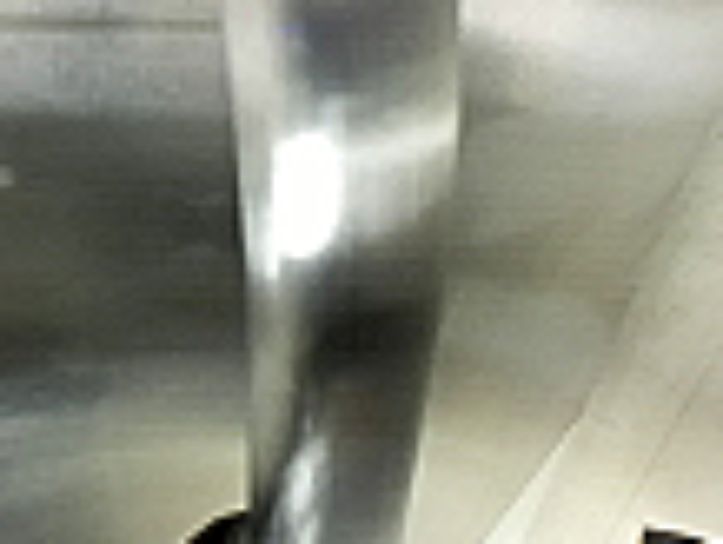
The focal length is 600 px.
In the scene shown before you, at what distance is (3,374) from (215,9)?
8.9cm

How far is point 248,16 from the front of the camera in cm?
10.0

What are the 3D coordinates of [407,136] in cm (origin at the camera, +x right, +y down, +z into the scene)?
(0.8, -2.3, 10.2)

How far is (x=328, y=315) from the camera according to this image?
105 millimetres

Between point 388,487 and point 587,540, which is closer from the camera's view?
point 388,487

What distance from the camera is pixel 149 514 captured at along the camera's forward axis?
17.9 centimetres

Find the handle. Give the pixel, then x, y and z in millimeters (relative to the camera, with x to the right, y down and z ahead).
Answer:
(341,255), at (-3, -3, 102)

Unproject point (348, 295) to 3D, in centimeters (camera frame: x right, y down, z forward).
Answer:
(-0.2, 0.4, 10.5)

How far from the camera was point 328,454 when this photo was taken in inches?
4.48

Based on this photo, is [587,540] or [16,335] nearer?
[16,335]

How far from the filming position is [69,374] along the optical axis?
14.0 cm

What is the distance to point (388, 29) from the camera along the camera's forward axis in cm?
9.4

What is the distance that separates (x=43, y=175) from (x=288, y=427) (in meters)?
0.068

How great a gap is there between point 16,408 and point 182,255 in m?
0.050

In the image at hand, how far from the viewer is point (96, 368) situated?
14.4cm

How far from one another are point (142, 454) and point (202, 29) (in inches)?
4.47

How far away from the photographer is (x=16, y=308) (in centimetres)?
12.3

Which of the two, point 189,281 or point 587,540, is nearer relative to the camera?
point 189,281
